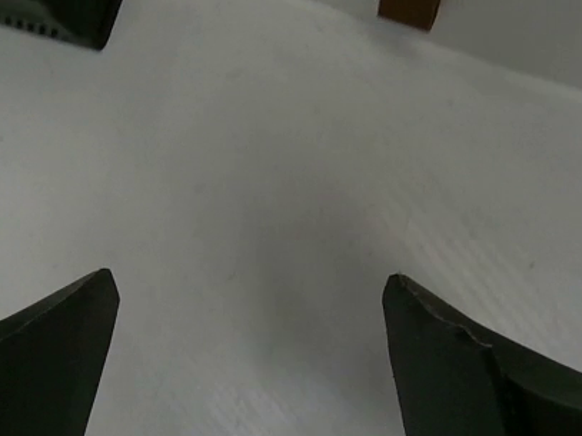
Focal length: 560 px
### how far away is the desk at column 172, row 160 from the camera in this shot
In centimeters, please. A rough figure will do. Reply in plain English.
The desk at column 172, row 160 appears at a camera distance of 25 centimeters.

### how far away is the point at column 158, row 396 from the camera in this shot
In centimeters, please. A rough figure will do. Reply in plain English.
The point at column 158, row 396 appears at a camera distance of 24 centimeters.

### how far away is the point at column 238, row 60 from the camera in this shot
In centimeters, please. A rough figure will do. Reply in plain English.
The point at column 238, row 60 appears at a camera distance of 25 centimeters.

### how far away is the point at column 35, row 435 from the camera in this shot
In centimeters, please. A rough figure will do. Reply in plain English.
The point at column 35, row 435 appears at a camera distance of 10 centimeters.

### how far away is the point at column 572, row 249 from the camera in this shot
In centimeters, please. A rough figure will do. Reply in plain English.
The point at column 572, row 249 appears at a camera distance of 22 centimeters.

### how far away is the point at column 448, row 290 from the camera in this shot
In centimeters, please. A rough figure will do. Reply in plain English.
The point at column 448, row 290 appears at a camera distance of 22 centimeters.

